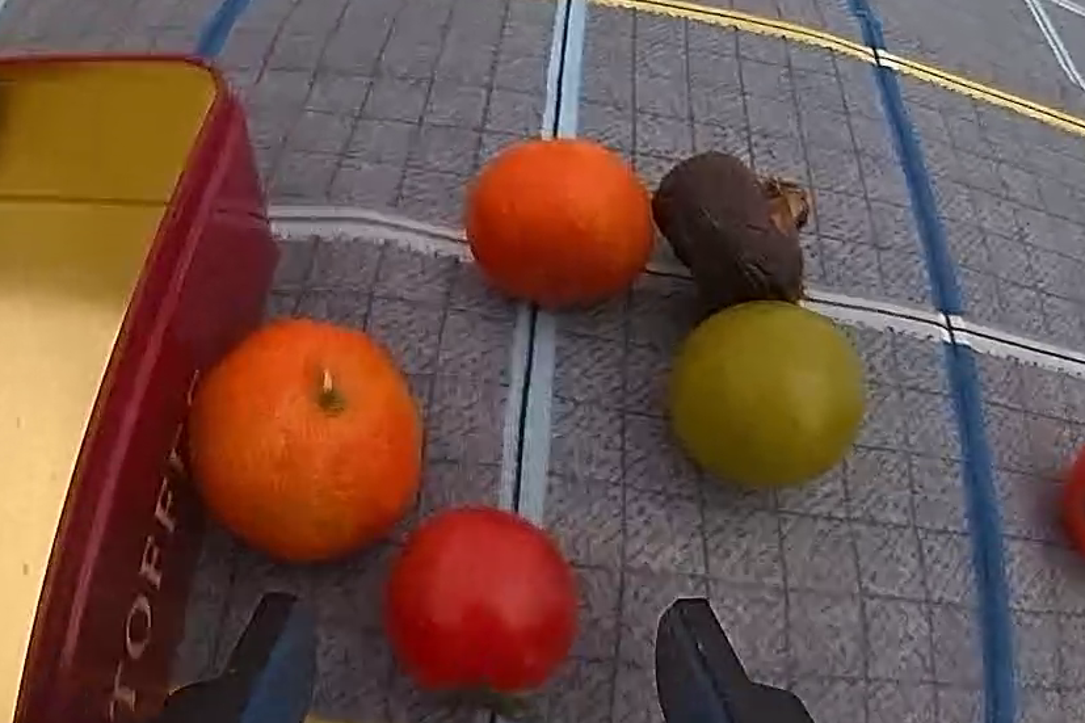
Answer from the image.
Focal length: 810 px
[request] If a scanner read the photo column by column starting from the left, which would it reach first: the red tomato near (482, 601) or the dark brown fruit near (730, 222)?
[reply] the red tomato
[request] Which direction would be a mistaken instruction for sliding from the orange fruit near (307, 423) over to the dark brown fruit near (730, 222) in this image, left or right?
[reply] left
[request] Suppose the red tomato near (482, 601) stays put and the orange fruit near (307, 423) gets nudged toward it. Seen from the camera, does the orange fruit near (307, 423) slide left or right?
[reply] right
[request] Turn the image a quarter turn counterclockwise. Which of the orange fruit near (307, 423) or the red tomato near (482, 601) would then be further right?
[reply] the red tomato
